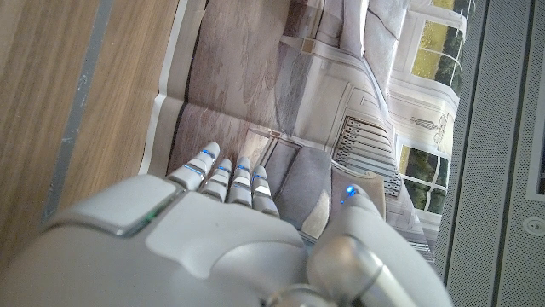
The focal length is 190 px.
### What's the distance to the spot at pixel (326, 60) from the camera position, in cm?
40.1

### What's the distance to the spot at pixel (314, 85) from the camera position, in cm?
41.1

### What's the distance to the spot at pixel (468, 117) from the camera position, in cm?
112.6

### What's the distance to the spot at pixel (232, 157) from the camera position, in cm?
39.7

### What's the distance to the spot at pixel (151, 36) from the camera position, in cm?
31.2

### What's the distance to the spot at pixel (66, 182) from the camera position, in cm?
20.9

